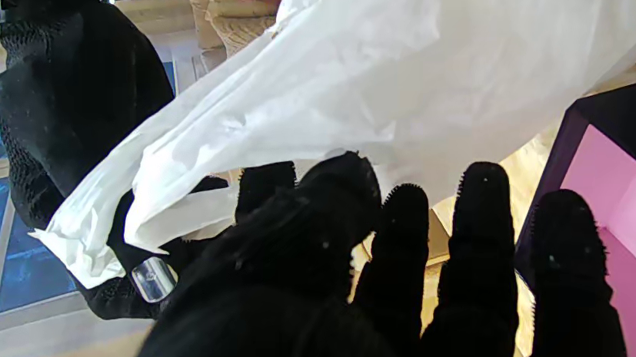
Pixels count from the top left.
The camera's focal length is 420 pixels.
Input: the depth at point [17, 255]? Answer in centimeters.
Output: 56.4 centimeters
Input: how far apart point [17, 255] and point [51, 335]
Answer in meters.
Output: 0.137 meters
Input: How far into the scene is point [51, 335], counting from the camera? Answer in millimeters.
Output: 492 millimeters
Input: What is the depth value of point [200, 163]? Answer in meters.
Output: 0.131 meters
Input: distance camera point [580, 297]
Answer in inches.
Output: 4.0 inches
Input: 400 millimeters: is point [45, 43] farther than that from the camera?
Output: nope
